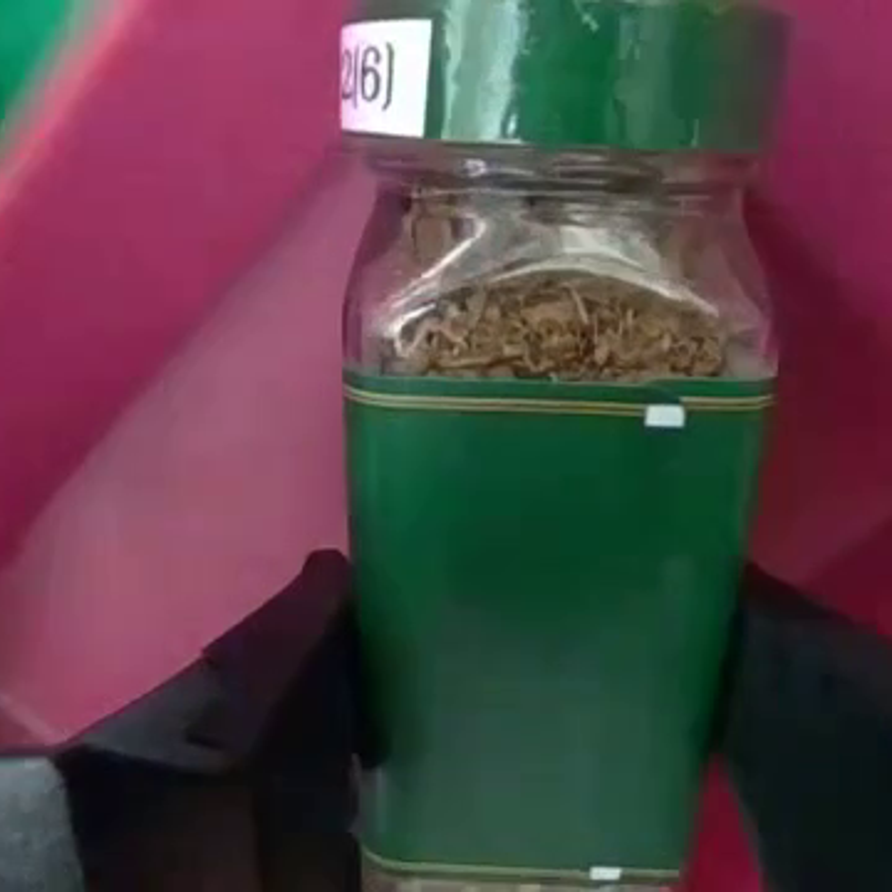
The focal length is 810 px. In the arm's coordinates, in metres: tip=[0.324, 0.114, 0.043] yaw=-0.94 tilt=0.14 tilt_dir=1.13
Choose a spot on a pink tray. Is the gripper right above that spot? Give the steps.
Pink tray: pixel (95, 472)
Where the gripper would land: (522, 593)
Error right in the image ~ -0.076 m
Error up in the image ~ 0.008 m
Image right, in the arm's axes = (cos(yaw), sin(yaw)) = (cos(-0.94), sin(-0.94)) = (0.590, -0.808)
Image up, in the arm's axes = (-sin(yaw), cos(yaw)) = (0.808, 0.590)
Move = error right * image right + error up * image up = -0.076 * (0.590, -0.808) + 0.008 * (0.808, 0.590) = (-0.038, 0.066) m
Target = tip + move = (0.324, 0.114) + (-0.038, 0.066) = (0.286, 0.180) m
Distance to move = sqrt((-0.038)**2 + 0.066**2) = 0.076 m
Lined up (within 0.02 m)? 0.076 >= 0.02, so no
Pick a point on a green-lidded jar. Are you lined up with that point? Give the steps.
Green-lidded jar: pixel (553, 447)
Where the gripper would land: (522, 593)
Error right in the image ~ 0.002 m
Error up in the image ~ 0.027 m
Image right, in the arm's axes = (cos(yaw), sin(yaw)) = (cos(-0.94), sin(-0.94)) = (0.590, -0.808)
Image up, in the arm's axes = (-sin(yaw), cos(yaw)) = (0.808, 0.590)
Move = error right * image right + error up * image up = 0.002 * (0.590, -0.808) + 0.027 * (0.808, 0.590) = (0.023, 0.014) m
Target = tip + move = (0.324, 0.114) + (0.023, 0.014) = (0.347, 0.128) m
Distance to move = sqrt(0.023**2 + 0.014**2) = 0.027 m
Lined up (within 0.02 m)? 0.027 >= 0.02, so no
